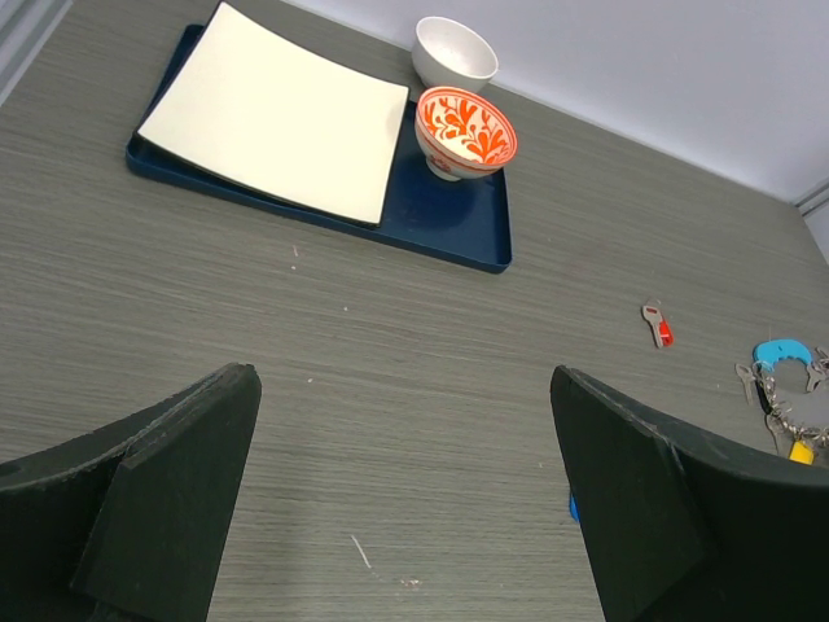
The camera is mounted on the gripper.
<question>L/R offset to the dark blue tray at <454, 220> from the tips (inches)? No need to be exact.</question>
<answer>2 in to the right, roughly.</answer>
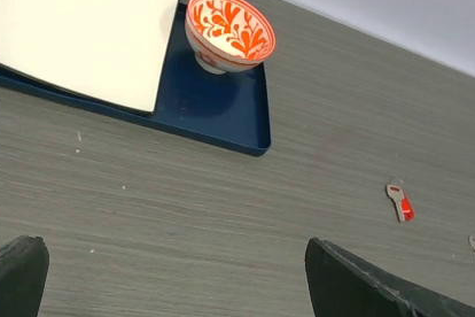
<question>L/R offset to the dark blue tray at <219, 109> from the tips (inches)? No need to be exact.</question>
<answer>2 in to the right, roughly.</answer>
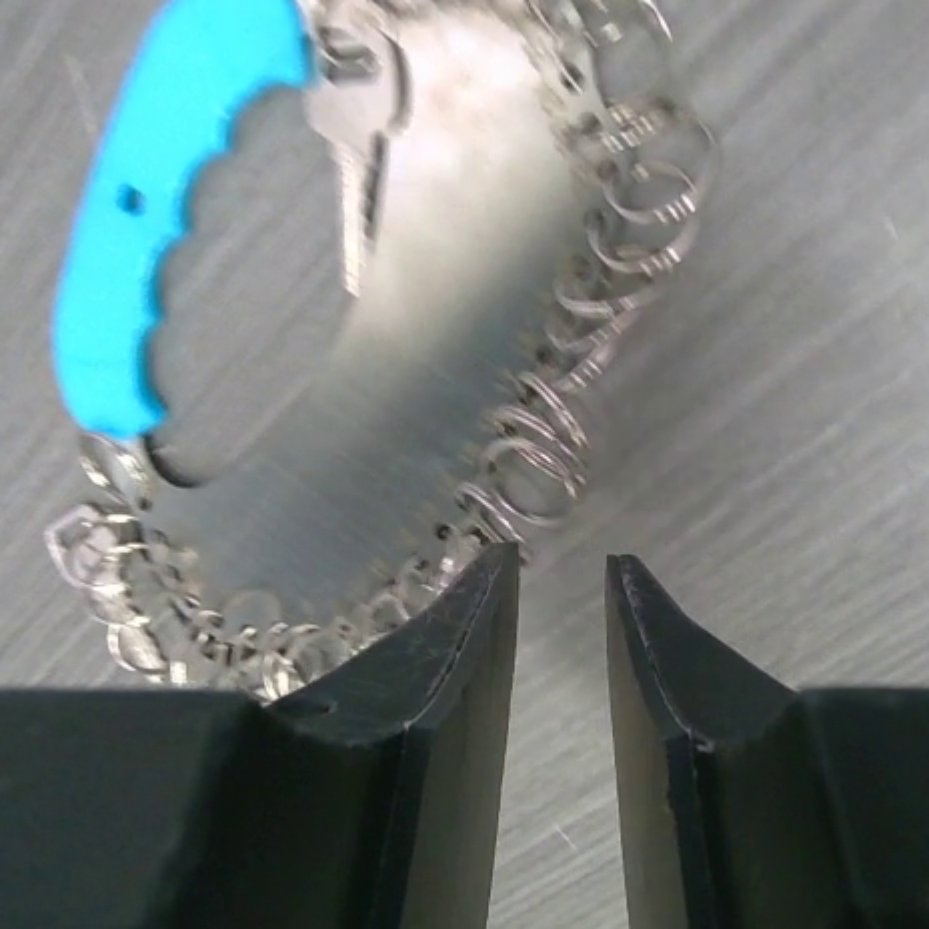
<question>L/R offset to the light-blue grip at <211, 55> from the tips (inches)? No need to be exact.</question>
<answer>3 in to the left, roughly.</answer>
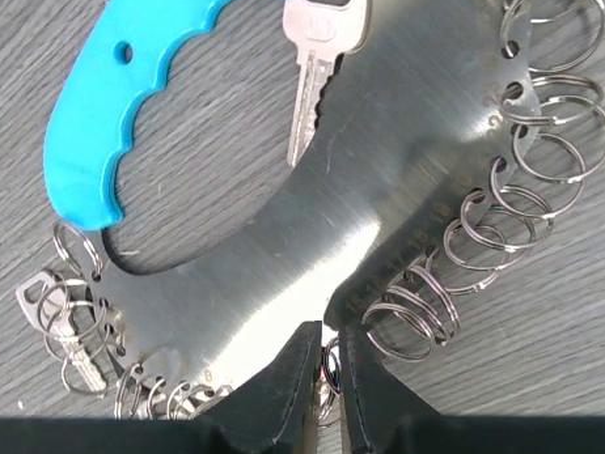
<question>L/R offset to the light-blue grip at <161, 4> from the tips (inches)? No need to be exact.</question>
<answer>2 in to the left, roughly.</answer>
